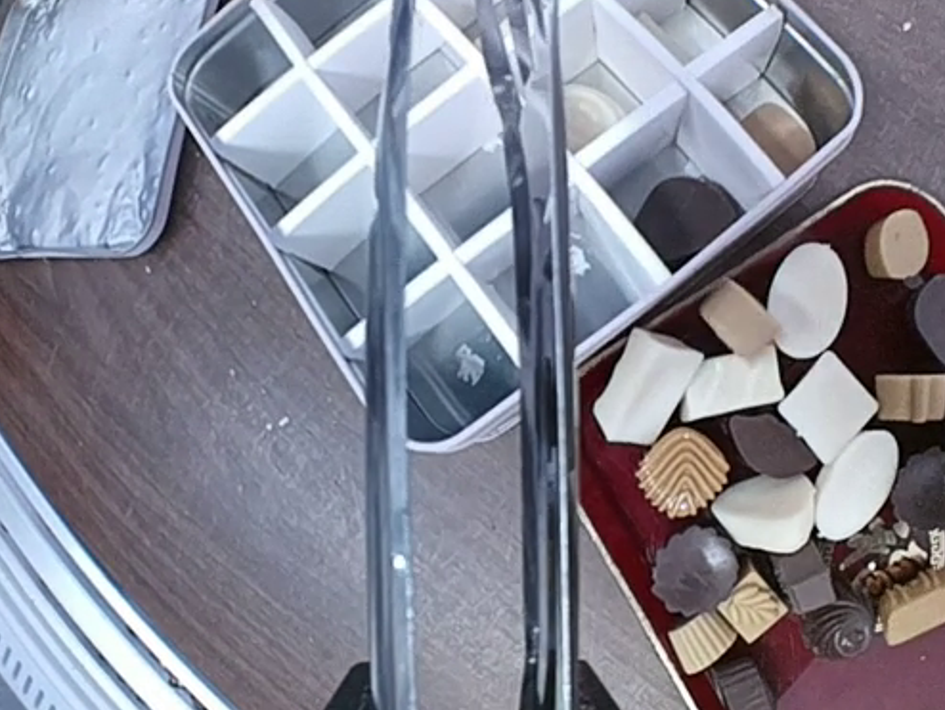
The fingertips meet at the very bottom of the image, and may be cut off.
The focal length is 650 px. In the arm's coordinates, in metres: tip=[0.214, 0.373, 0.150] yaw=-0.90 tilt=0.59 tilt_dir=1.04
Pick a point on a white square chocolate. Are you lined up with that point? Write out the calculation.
White square chocolate: pixel (827, 408)
Going straight down, the gripper lands at: (471, 689)
Offset right in the image ≈ 0.092 m
Offset up in the image ≈ 0.043 m
Image right, in the arm's axes = (cos(yaw), sin(yaw)) = (cos(-0.90), sin(-0.90)) = (0.622, -0.783)
Image up, in the arm's axes = (-sin(yaw), cos(yaw)) = (0.783, 0.622)
Move = offset right · image right + offset up · image up = 0.092 · (0.622, -0.783) + 0.043 · (0.783, 0.622) = (0.091, -0.045) m
Target = tip + move = (0.214, 0.373) + (0.091, -0.045) = (0.305, 0.328) m
Distance to move = √(0.091² + (-0.045)²) = 0.102 m
Lined up (within 0.02 m)? 0.102 ≥ 0.02, so no
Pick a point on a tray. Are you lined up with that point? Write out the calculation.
Tray: pixel (280, 83)
Going straight down, the gripper lands at: (471, 689)
Offset right in the image ≈ -0.085 m
Offset up in the image ≈ 0.160 m
Image right, in the arm's axes = (cos(yaw), sin(yaw)) = (cos(-0.90), sin(-0.90)) = (0.622, -0.783)
Image up, in the arm's axes = (-sin(yaw), cos(yaw)) = (0.783, 0.622)
Move = offset right · image right + offset up · image up = -0.085 · (0.622, -0.783) + 0.160 · (0.783, 0.622) = (0.072, 0.166) m
Target = tip + move = (0.214, 0.373) + (0.072, 0.166) = (0.286, 0.539) m
Distance to move = √(0.072² + 0.166²) = 0.181 m
Lined up (within 0.02 m)? 0.181 ≥ 0.02, so no
